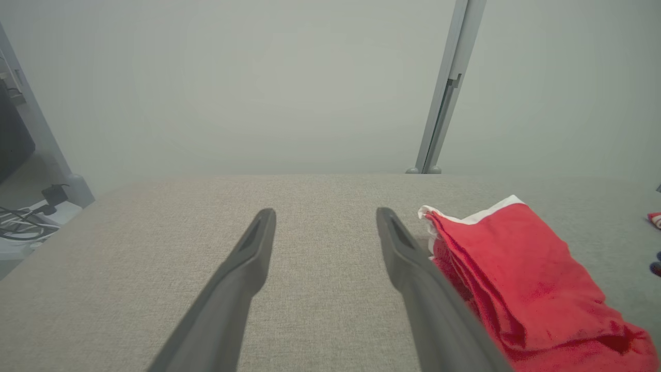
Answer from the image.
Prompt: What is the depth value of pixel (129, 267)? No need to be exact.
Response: From the lens, pixel (129, 267) is about 25 centimetres away.

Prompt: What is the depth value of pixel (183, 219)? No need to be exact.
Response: From the lens, pixel (183, 219) is about 32 centimetres away.

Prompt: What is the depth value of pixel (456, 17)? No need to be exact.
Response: From the lens, pixel (456, 17) is about 57 centimetres away.

